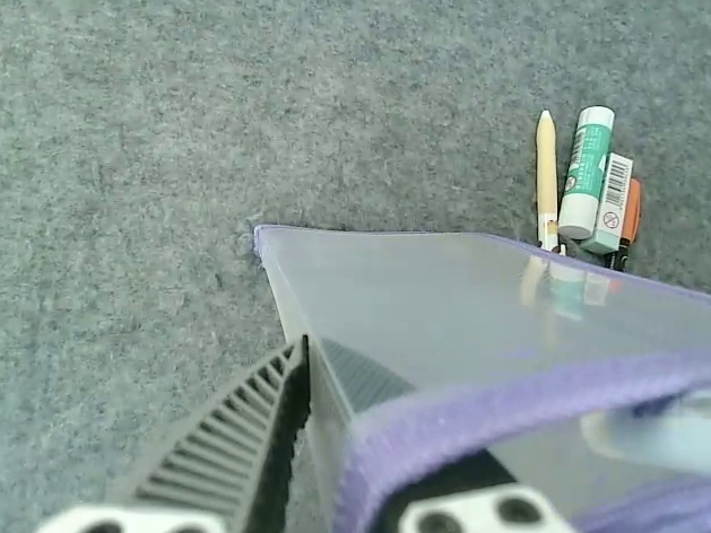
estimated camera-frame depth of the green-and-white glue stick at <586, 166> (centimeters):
30
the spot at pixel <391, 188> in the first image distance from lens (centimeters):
29
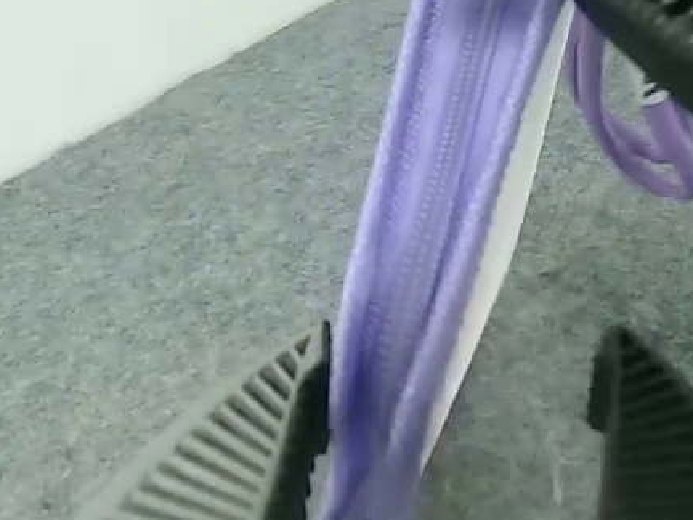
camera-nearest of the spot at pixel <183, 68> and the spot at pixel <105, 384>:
spot at pixel <105, 384>
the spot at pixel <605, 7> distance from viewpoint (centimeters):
10
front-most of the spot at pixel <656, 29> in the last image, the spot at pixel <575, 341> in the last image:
spot at pixel <656, 29> in the last image
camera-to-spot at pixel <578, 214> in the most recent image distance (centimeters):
38
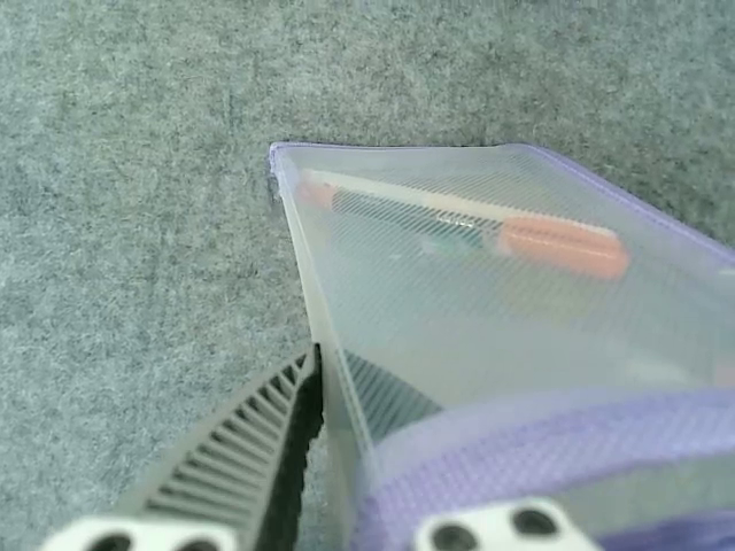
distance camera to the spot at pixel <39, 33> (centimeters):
24
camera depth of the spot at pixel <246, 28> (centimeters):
25
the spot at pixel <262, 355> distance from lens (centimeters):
25
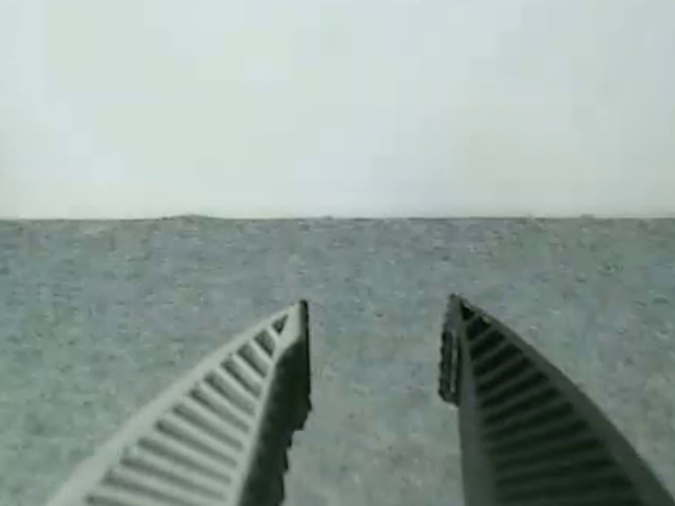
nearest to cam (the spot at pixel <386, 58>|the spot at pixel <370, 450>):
spot at pixel <370, 450>
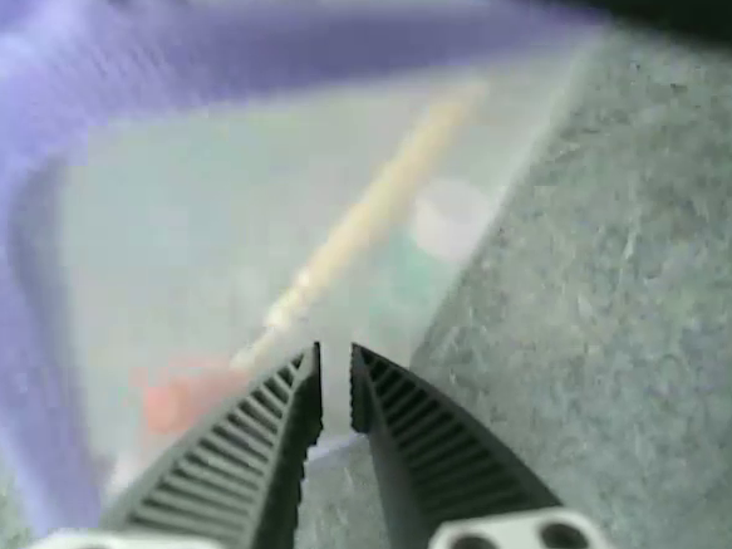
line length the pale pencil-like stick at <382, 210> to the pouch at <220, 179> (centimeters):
9
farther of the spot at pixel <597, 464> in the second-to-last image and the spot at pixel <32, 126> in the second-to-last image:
spot at pixel <32, 126> in the second-to-last image
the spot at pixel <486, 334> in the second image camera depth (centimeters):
33
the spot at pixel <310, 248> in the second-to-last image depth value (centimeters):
53
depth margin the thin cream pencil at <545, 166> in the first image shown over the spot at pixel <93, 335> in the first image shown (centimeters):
6
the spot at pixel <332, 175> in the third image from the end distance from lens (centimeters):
23
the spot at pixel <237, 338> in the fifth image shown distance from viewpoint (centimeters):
29
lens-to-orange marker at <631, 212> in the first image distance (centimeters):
31
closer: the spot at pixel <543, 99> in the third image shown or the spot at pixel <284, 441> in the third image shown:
spot at pixel <284, 441> in the third image shown
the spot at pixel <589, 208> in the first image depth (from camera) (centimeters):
30
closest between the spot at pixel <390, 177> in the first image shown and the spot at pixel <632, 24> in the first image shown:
spot at pixel <390, 177> in the first image shown
